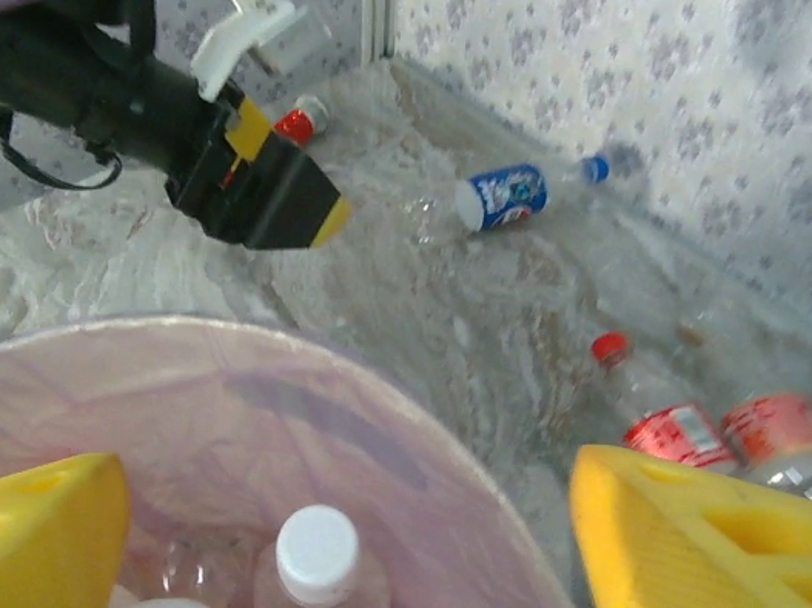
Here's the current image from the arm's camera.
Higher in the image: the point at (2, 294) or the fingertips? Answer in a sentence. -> The point at (2, 294) is higher in the image.
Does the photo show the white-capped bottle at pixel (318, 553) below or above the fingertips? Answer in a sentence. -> The white-capped bottle at pixel (318, 553) appears below the fingertips in the photo.
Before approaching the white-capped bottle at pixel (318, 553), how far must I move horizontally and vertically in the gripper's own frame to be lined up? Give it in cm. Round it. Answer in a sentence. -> Move 1 cm left and 12 cm down.
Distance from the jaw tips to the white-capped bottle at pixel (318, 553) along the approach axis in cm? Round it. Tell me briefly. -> 8 cm along the approach axis.
